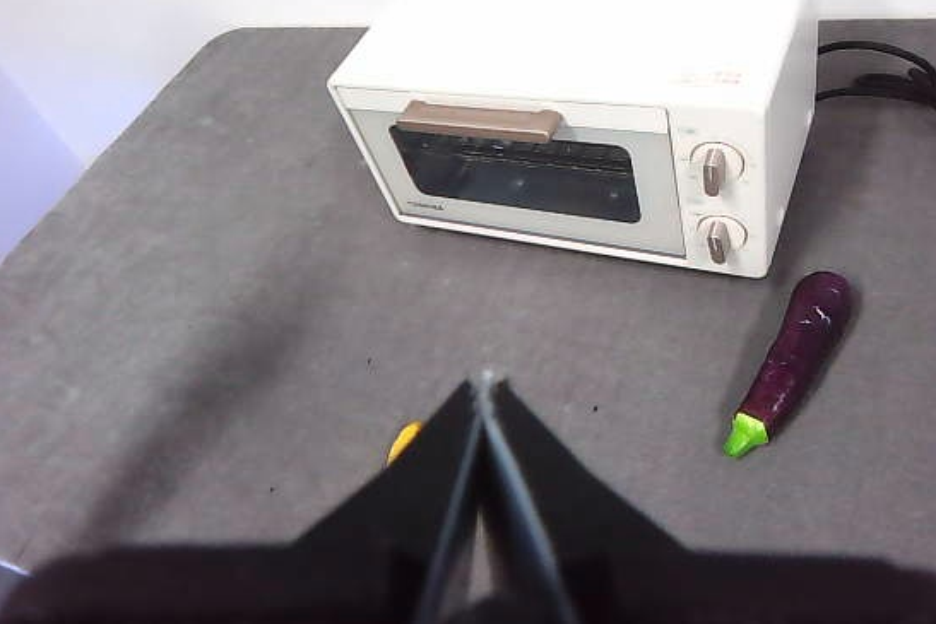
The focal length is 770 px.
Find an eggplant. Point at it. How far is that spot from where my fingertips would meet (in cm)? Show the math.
Where the fingertips would meet: pixel (488, 397), depth ≈ 13.4 cm
Eggplant: pixel (820, 310), depth ≈ 57.4 cm
Ahead = object depth - fingertip depth = 57.4 - 13.4 = 44.0 cm
Right of the fingertips ≈ 24.6 cm
Down from the fingertips ≈ 2.0 cm
Distance = √(ahead² + right² + down²) = √(44.0² + 24.6² + 2.0²) = 50.4 cm
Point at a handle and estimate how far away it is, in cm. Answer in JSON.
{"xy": [462, 122], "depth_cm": 59.4}
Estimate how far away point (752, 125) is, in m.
0.511
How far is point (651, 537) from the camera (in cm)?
8.4
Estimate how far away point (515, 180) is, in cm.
66.2
